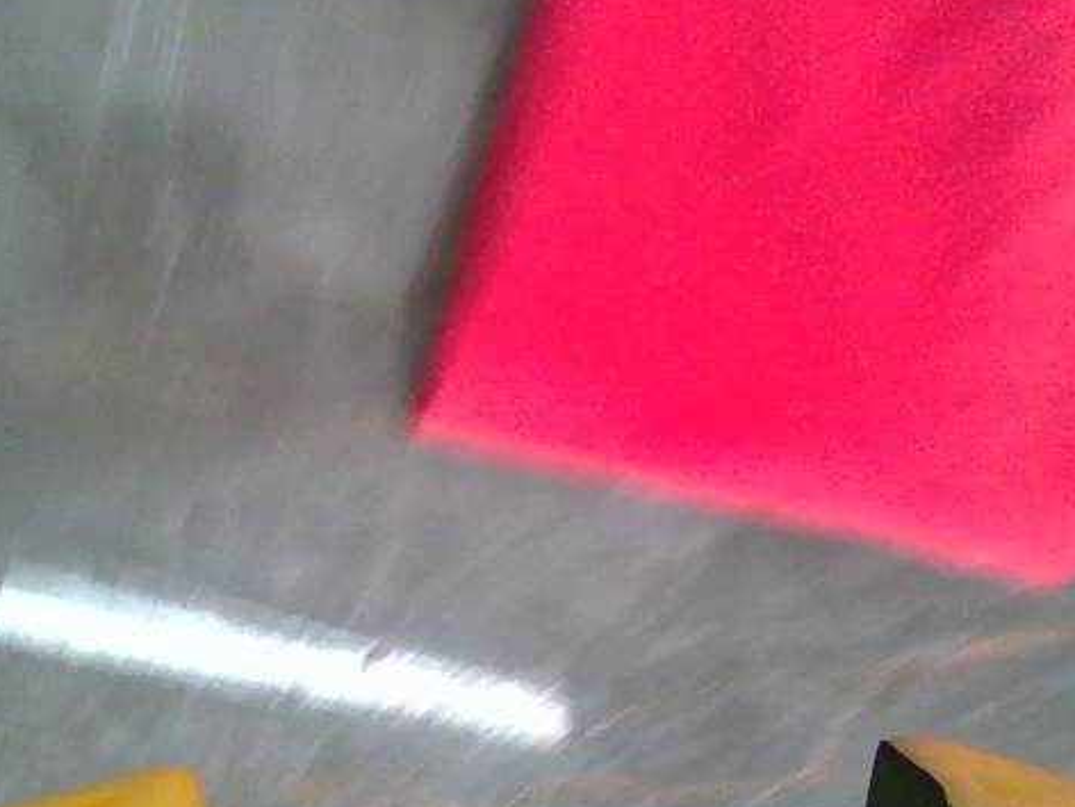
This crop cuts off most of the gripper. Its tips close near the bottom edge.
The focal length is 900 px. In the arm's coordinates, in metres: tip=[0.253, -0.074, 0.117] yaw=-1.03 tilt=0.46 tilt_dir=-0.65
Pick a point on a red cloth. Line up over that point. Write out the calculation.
Red cloth: pixel (848, 185)
Where the gripper would land: (324, 497)
Gap right in the image: about 0.116 m
Gap up in the image: about 0.060 m
Image right, in the arm's axes = (cos(yaw), sin(yaw)) = (cos(-1.03), sin(-1.03)) = (0.515, -0.857)
Image up, in the arm's axes = (-sin(yaw), cos(yaw)) = (0.857, 0.515)
Move = gap right * image right + gap up * image up = 0.116 * (0.515, -0.857) + 0.060 * (0.857, 0.515) = (0.111, -0.069) m
Target = tip + move = (0.253, -0.074) + (0.111, -0.069) = (0.364, -0.143) m
Length of the move = sqrt(0.111^2 + (-0.069)^2) = 0.131 m
Lined up to begin with (within 0.02 m)? 0.131 >= 0.02, so no
